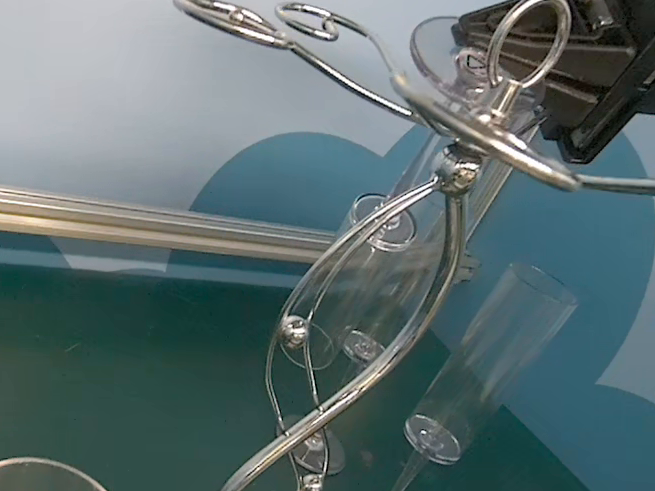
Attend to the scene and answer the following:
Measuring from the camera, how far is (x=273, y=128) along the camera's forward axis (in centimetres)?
76.4

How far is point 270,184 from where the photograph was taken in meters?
0.81

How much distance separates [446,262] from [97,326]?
398 mm

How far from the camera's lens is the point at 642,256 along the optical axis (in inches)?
34.28

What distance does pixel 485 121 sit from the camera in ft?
0.90

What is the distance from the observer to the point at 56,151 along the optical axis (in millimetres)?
617

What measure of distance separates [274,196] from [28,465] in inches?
25.82

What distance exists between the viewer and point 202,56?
665 mm

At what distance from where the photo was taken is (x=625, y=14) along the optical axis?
39.0cm

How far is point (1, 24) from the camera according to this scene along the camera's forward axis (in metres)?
0.53

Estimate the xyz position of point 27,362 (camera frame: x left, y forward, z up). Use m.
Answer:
(0.252, 0.519, -0.092)

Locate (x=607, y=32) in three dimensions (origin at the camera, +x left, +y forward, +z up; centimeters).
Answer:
(-12.8, 38.7, 9.3)

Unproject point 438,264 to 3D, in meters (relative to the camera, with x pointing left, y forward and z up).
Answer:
(-0.045, 0.322, -0.011)

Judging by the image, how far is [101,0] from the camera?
576 millimetres

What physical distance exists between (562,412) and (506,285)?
49.8 cm
